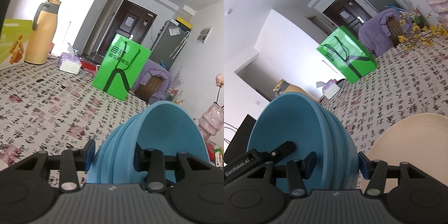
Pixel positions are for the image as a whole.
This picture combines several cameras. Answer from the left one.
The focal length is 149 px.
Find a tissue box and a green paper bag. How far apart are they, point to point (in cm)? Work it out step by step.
Tissue box: pixel (70, 65), depth ≈ 69.4 cm
Green paper bag: pixel (123, 68), depth ≈ 66.8 cm
Gap across the image ≈ 26.1 cm
Depth gap = 69.4 - 66.8 = 2.6 cm
Total distance = sqrt(gap across the image^2 + depth gap^2) = sqrt(26.1^2 + 2.6^2) = 26.2 cm
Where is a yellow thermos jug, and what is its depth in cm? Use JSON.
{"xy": [42, 34], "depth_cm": 55.4}
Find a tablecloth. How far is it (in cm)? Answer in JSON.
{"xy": [35, 113], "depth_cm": 38.6}
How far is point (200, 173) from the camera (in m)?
0.064
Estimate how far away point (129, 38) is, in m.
4.680
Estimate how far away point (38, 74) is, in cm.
56.1
